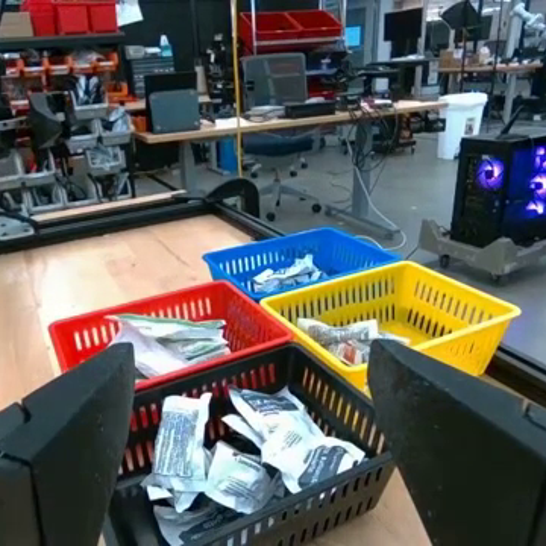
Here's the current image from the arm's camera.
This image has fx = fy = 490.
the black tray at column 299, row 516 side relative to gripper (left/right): Right.
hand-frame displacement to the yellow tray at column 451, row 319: Right by 7.3 in, down by 4.4 in, forward by 10.1 in.
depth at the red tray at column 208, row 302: 16.6 in.
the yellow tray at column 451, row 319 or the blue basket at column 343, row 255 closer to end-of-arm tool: The yellow tray.
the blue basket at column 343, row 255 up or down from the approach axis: Down.
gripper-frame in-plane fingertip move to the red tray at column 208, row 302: Left by 0.2 in, down by 4.4 in.
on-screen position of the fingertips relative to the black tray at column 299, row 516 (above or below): Above.
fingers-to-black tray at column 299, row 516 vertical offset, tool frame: Down by 5.3 in.
